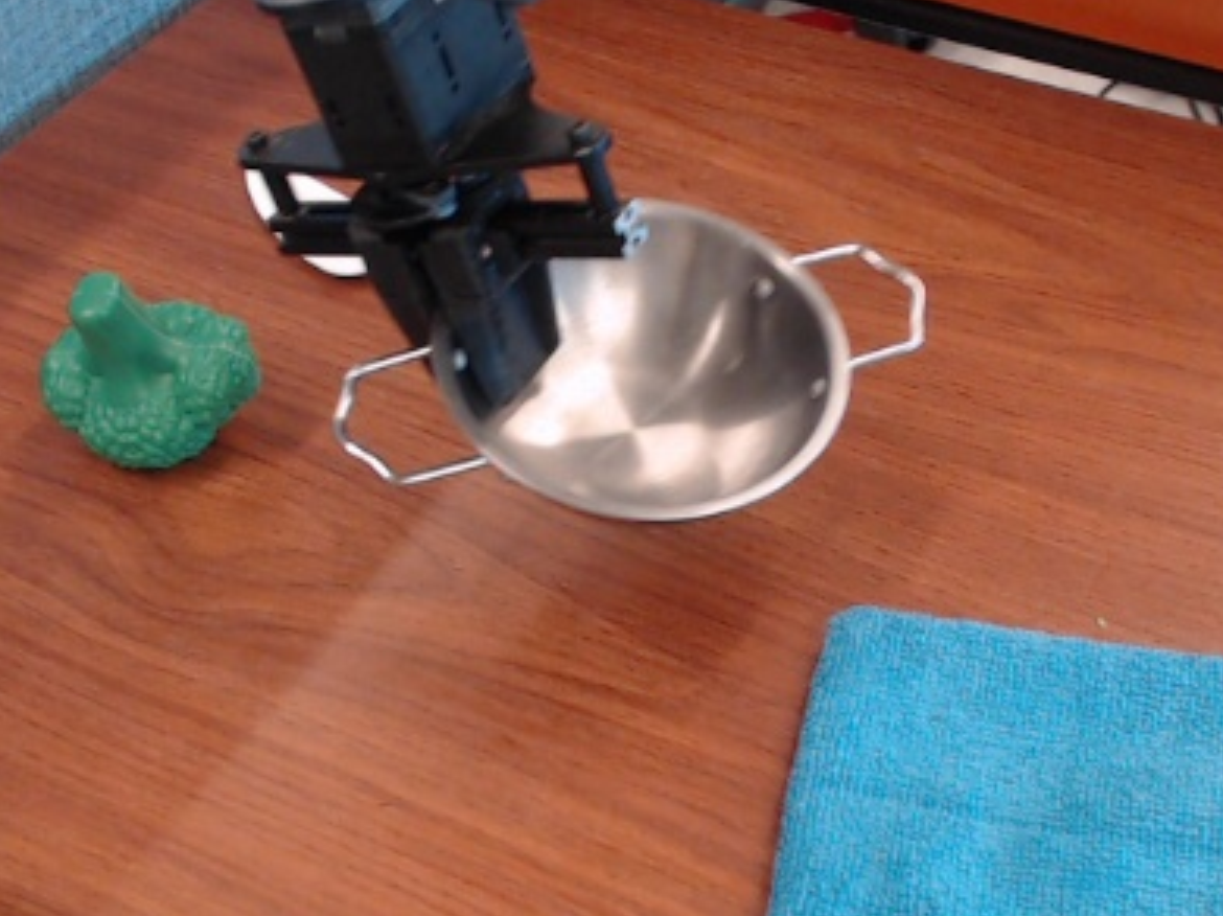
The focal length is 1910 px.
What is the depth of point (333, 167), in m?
0.434
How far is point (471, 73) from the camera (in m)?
0.425
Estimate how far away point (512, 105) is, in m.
0.436
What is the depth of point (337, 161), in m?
0.437
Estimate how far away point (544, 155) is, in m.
0.411
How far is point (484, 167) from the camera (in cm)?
41.6
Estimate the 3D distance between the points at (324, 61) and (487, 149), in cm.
3.9
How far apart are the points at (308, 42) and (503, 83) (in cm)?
4.6
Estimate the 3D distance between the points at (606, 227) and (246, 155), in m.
0.097
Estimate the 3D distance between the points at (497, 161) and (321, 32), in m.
0.045
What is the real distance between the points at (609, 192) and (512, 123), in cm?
3.0
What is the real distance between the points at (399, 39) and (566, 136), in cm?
4.0
